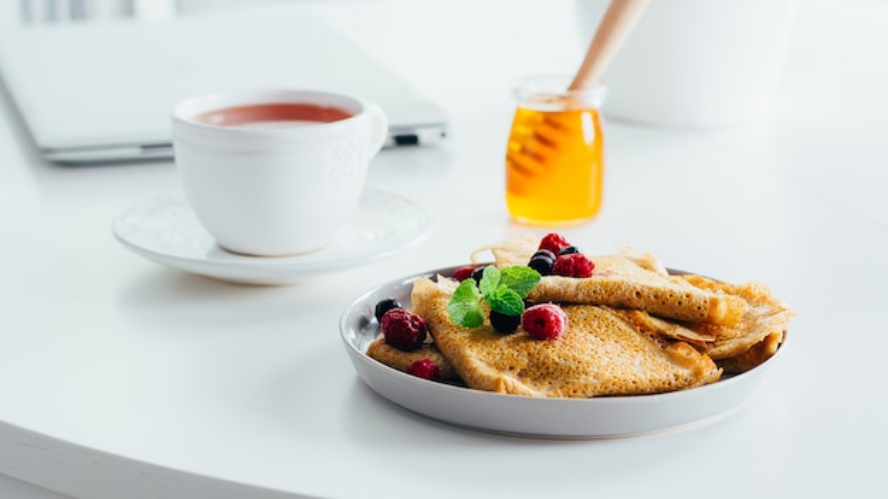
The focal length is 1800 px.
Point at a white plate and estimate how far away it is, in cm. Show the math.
Position in the image: (531, 408)
Endpoints: (352, 362), (739, 404)
Apparent size = √((739 - 352)² + (404 - 362)²) = 389 px
True size ≈ 15.8 cm
Depth = focal length · true size / apparent size = 1800 · 15.8 / 389 = 73.1 cm
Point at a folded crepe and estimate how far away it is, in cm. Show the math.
Position in the image: (562, 357)
Endpoints: (431, 335), (718, 374)
Apparent size = √((718 - 431)² + (374 - 335)²) = 290 px
True size ≈ 11.9 cm
Depth = focal length · true size / apparent size = 1800 · 11.9 / 290 = 73.9 cm
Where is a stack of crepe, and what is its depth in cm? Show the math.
Position in the image: (606, 331)
Endpoints: (372, 343), (789, 318)
Apparent size = √((789 - 372)² + (343 - 318)²) = 418 px
True size ≈ 17.7 cm
Depth = focal length · true size / apparent size = 1800 · 17.7 / 418 = 76.2 cm
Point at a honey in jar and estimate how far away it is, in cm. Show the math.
Position in the image: (555, 153)
Endpoints: (552, 224), (558, 78)
Apparent size = √((558 - 552)² + (224 - 78)²) = 146 px
True size ≈ 8.3 cm
Depth = focal length · true size / apparent size = 1800 · 8.3 / 146 = 102.3 cm
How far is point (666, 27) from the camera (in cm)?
123.2
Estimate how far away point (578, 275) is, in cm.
79.2
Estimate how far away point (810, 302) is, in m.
0.894
